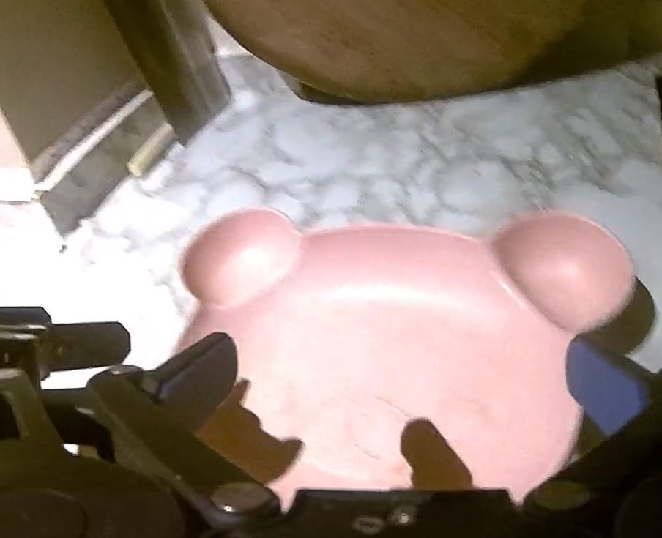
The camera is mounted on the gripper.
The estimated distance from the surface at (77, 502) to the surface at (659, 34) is 24.0 inches.
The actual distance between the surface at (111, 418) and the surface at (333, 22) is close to 16.8 inches.
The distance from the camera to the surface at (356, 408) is 10.2 inches.
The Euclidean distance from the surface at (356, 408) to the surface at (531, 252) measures 4.5 inches.
